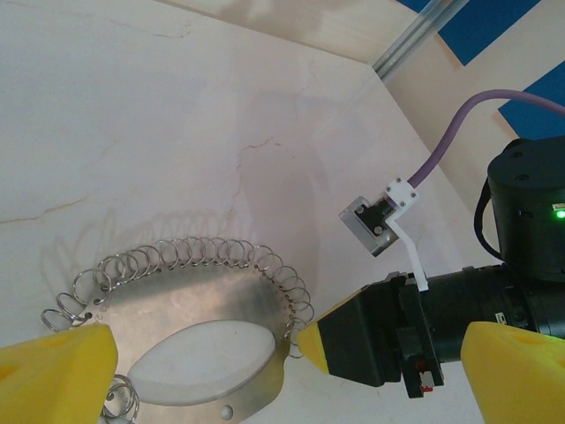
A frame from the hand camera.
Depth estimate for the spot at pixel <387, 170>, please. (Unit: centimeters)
About 54.6 centimeters.
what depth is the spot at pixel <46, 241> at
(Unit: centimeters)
About 22.4 centimeters.
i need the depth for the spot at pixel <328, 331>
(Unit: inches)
About 9.3 inches.
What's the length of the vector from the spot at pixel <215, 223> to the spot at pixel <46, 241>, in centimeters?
About 12.7 centimeters.
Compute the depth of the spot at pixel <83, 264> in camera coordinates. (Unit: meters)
About 0.229 meters.
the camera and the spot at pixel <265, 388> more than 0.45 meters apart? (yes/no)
No.
